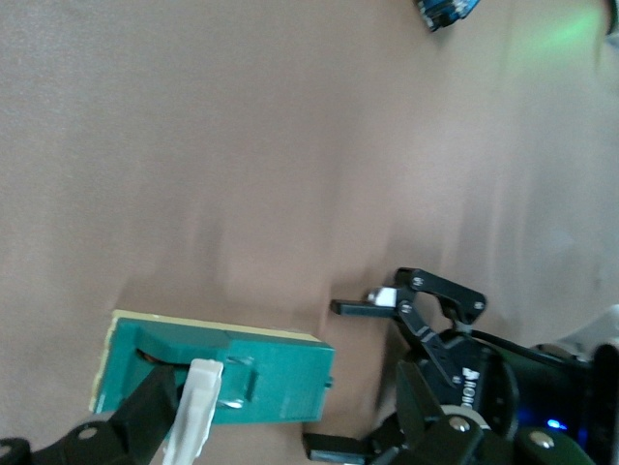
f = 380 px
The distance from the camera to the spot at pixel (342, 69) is 10 inches.
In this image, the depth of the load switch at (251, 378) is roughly 7 inches.
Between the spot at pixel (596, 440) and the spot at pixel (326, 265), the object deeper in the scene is the spot at pixel (326, 265).
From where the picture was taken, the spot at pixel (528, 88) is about 14 inches away.
